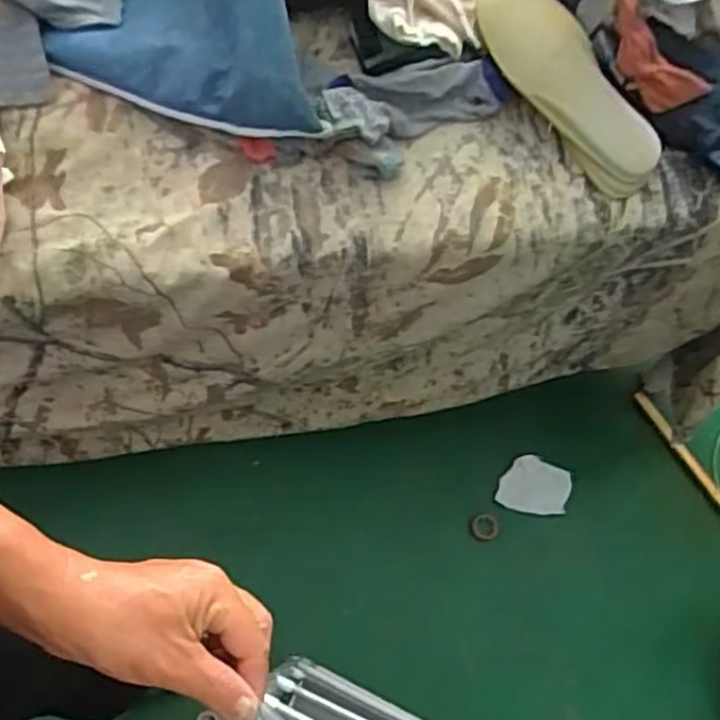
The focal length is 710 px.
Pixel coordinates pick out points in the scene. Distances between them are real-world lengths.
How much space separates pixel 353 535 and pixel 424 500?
0.15 meters

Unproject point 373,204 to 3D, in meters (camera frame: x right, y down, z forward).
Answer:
(0.013, -0.153, 0.777)

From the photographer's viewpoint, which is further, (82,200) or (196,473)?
(196,473)

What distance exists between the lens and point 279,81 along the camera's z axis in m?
0.73

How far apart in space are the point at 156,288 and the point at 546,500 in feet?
2.93

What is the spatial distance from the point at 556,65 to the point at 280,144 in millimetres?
289

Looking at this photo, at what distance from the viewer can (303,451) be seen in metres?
1.40

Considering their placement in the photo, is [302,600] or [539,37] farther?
[302,600]

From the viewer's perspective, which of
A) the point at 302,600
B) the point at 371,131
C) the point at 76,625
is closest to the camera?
the point at 76,625

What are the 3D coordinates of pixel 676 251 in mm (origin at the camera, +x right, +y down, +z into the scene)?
(355, -113, 849)

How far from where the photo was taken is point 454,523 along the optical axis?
4.375 ft

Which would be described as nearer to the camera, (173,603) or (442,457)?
(173,603)

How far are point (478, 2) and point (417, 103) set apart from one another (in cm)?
10.6

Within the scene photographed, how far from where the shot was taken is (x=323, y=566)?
52.19 inches

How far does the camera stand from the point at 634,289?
0.92 metres

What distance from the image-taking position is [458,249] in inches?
30.97

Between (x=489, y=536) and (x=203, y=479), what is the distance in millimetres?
567

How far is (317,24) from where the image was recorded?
81.4 cm

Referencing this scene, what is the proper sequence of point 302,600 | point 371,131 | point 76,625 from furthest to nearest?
point 302,600, point 371,131, point 76,625

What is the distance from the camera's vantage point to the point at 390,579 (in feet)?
4.29

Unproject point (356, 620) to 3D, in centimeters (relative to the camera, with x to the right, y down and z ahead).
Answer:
(-0.6, 49.4, 127.5)

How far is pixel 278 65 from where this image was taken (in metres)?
0.73

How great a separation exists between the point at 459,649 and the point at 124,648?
102.6 centimetres
